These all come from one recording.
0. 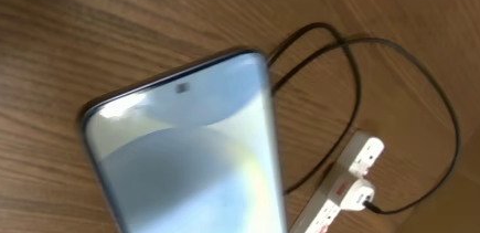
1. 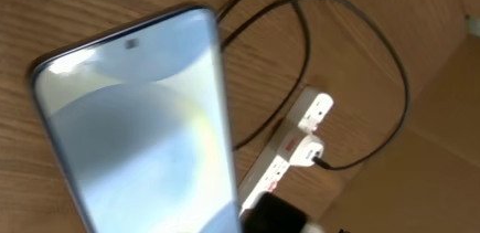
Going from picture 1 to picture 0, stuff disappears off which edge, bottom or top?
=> bottom
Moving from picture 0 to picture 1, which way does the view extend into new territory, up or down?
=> down
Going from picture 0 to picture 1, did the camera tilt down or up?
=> down
